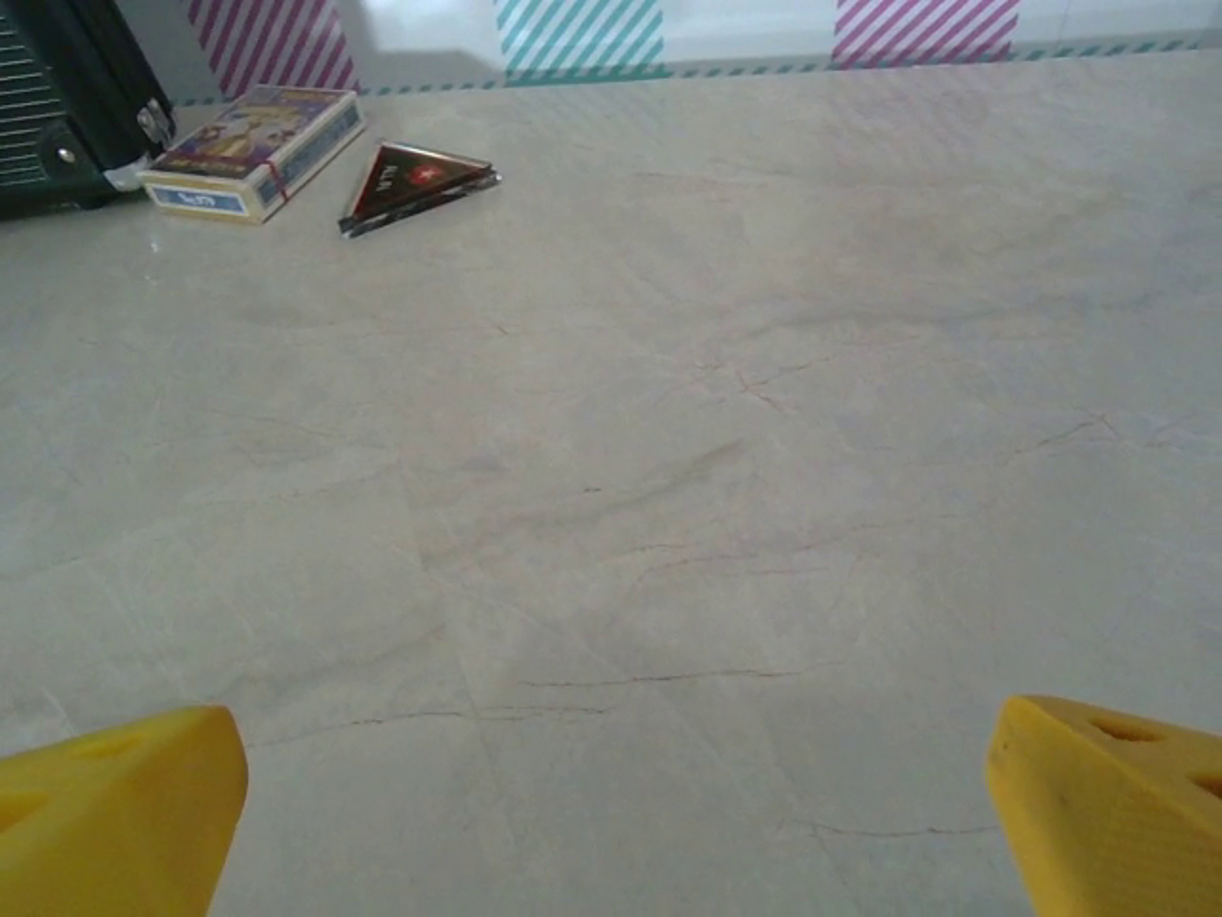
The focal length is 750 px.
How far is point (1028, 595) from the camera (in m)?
0.18
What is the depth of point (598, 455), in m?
0.22
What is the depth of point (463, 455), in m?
0.23
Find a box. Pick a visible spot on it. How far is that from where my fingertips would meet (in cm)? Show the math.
Where the fingertips would meet: at (614, 744), depth ≈ 9.3 cm
Box: at (252, 157), depth ≈ 32.5 cm
Ahead = object depth - fingertip depth = 32.5 - 9.3 = 23.2 cm
Right of the fingertips ≈ -15.4 cm
Down from the fingertips ≈ -16.7 cm
Distance = √(ahead² + right² + down²) = √(23.2² + (-15.4)² + (-16.7)²) = 32.5 cm
